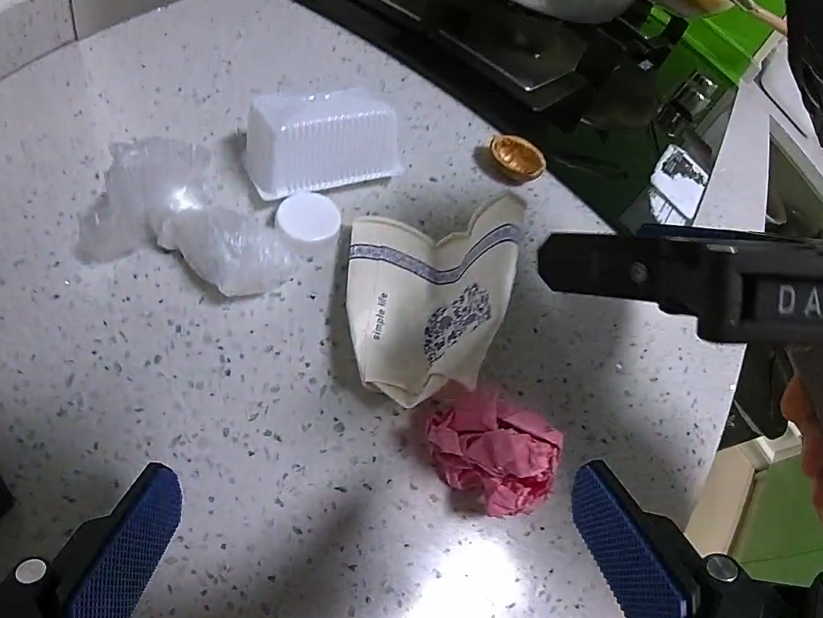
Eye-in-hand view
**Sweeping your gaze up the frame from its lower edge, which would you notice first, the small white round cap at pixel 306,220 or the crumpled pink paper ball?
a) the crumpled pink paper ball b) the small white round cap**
a)

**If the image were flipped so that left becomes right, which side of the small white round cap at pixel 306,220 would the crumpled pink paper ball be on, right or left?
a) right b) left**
b)

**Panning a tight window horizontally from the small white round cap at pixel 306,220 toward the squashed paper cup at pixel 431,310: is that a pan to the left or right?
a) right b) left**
a)

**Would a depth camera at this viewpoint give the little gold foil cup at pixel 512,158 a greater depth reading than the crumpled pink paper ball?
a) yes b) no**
a)

